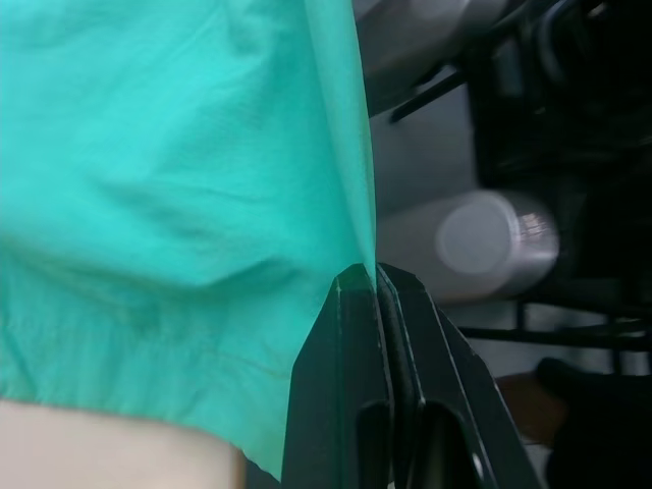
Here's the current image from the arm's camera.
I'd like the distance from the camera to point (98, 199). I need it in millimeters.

About 128 mm

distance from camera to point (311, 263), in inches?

About 4.1 in

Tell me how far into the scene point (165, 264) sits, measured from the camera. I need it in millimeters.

About 116 mm

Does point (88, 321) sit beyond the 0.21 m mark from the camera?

No

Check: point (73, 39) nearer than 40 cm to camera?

Yes

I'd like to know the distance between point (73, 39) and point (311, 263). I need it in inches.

About 5.1 in

